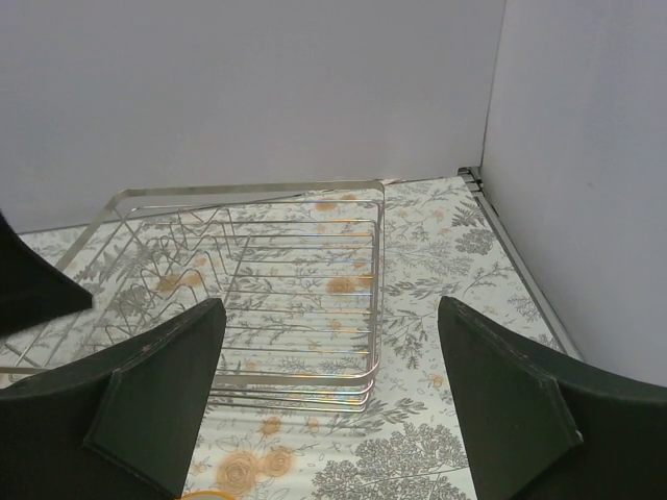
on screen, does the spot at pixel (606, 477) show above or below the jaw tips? below
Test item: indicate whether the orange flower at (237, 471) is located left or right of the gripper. left
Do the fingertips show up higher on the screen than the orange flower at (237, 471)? yes
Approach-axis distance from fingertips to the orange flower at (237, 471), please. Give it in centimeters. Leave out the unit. 1.4
